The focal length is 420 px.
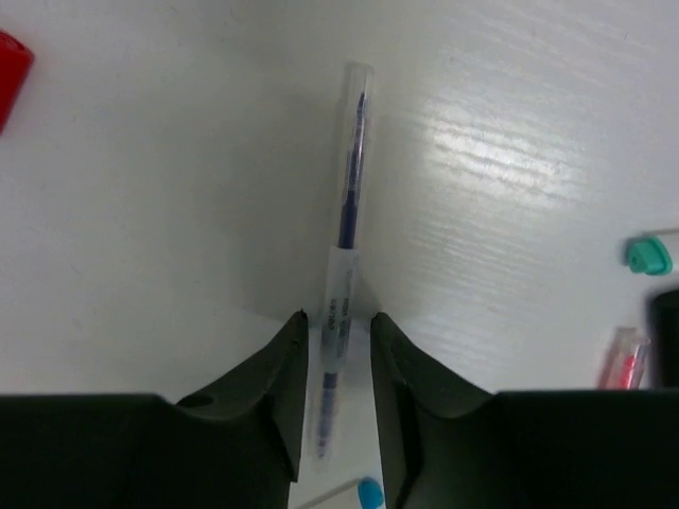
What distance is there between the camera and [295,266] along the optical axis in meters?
0.142

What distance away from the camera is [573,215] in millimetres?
130

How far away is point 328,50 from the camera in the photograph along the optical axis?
115 mm

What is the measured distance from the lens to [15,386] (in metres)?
0.168

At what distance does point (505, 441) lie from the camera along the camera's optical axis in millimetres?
36

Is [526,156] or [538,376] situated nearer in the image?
[526,156]

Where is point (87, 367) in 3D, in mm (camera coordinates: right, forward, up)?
(-102, 163, -42)

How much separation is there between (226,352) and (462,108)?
11.7 centimetres

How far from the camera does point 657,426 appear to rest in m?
0.033

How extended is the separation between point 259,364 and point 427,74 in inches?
3.50

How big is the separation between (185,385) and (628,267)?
16.6 cm

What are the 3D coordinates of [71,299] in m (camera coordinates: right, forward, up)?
(-0.101, 0.151, -0.015)

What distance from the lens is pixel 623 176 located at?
0.124 metres

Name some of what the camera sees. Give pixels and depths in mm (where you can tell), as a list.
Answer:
- blue cap (368,494)
- teal cap (646,255): 129 mm

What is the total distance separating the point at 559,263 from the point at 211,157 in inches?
4.61

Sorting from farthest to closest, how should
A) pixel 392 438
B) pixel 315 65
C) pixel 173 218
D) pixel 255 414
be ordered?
pixel 173 218, pixel 315 65, pixel 392 438, pixel 255 414

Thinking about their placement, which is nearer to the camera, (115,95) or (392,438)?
(392,438)

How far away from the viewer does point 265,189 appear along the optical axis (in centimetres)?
13.2
